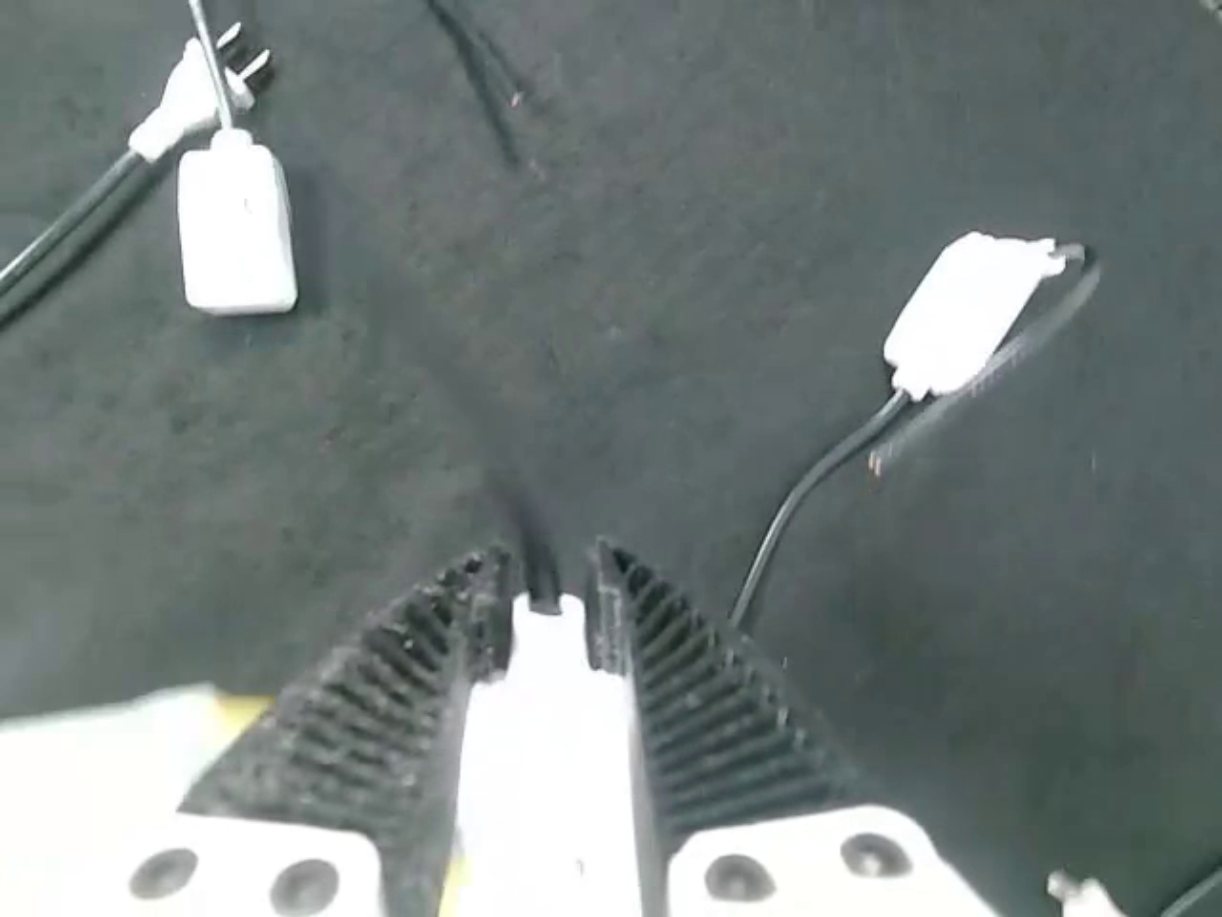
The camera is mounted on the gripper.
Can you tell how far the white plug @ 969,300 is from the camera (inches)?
11.6 inches

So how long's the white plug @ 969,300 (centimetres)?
7.0 centimetres

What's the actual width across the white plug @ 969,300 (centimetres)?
3.4 centimetres

